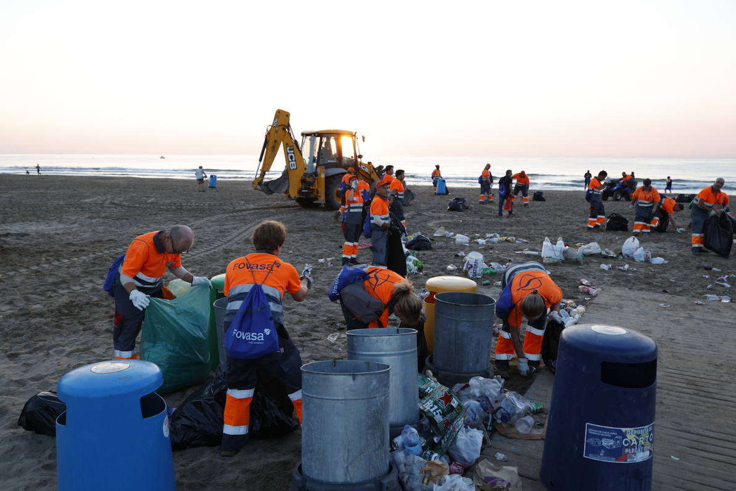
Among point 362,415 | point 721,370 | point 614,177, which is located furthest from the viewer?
point 614,177

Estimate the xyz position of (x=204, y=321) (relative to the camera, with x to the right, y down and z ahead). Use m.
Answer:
(-1.39, 0.64, 4.56)

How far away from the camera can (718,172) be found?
2801 inches

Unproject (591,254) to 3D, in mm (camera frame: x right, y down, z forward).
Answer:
(4352, 170, 10593)

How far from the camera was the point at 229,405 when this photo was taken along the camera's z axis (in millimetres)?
3469

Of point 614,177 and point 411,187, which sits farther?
point 614,177

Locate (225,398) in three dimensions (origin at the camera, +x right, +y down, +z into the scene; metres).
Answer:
(-1.02, 1.09, 3.81)

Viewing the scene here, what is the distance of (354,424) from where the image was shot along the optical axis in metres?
2.68

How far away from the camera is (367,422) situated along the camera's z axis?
270 centimetres

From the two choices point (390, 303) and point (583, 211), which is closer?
point (390, 303)

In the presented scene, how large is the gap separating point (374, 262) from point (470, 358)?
430cm

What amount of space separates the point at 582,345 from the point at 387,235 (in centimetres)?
550

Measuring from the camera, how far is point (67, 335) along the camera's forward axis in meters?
5.72

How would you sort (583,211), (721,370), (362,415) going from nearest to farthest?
(362,415) < (721,370) < (583,211)

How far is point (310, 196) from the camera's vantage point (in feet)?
59.9

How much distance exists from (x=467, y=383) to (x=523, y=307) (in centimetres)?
76

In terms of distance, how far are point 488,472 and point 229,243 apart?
9788mm

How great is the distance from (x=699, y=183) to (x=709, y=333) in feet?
152

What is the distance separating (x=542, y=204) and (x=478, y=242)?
11876mm

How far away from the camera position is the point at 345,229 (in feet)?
31.5

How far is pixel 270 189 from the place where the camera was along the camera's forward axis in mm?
18853

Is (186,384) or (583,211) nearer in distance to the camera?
(186,384)

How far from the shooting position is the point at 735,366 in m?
5.01
